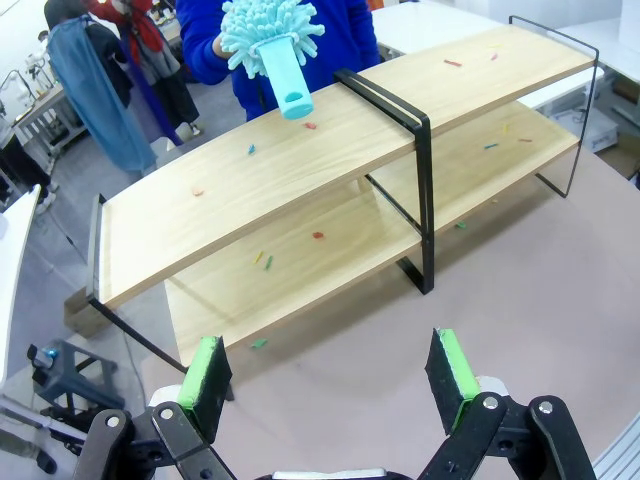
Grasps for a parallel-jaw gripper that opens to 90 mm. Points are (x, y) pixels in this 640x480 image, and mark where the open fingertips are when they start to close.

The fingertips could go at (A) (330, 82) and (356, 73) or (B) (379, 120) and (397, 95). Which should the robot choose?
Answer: B

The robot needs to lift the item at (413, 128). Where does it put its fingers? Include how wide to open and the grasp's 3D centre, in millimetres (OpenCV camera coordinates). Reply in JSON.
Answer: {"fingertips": [[347, 100], [384, 85]], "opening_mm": 59, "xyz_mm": [60, -206, 455]}

